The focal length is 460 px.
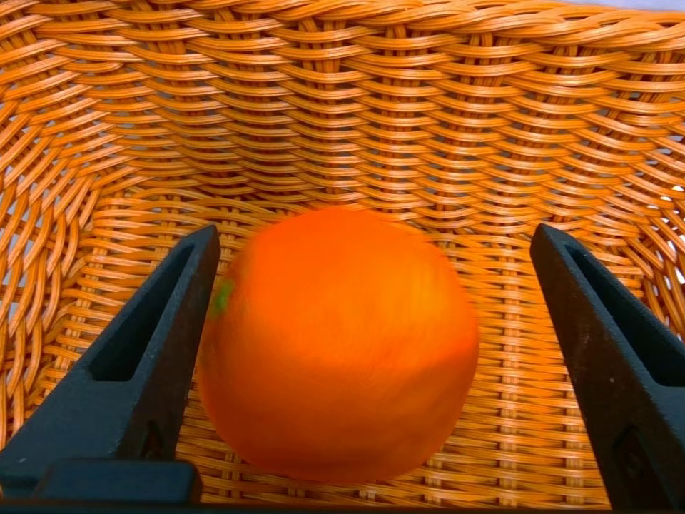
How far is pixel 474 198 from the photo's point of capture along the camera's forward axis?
0.178 meters

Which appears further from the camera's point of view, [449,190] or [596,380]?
[449,190]

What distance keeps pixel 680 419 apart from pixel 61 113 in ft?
0.628

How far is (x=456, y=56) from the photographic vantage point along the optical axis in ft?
0.447

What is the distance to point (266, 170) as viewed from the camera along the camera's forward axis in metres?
0.181

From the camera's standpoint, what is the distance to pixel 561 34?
126 mm

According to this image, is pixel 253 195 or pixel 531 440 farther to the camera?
pixel 253 195

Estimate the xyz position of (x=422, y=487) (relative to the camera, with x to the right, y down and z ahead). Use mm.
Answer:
(27, 79, 157)

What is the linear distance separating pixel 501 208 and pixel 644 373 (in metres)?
0.109

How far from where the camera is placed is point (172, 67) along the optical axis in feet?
0.493

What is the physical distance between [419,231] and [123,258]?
4.74 inches

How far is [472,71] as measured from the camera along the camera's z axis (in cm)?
13.8

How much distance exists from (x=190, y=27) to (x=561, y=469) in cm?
18.9

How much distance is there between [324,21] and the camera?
0.437ft

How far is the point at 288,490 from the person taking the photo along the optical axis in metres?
0.155

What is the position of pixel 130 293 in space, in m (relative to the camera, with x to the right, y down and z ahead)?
(-0.083, 0.014, 0.179)
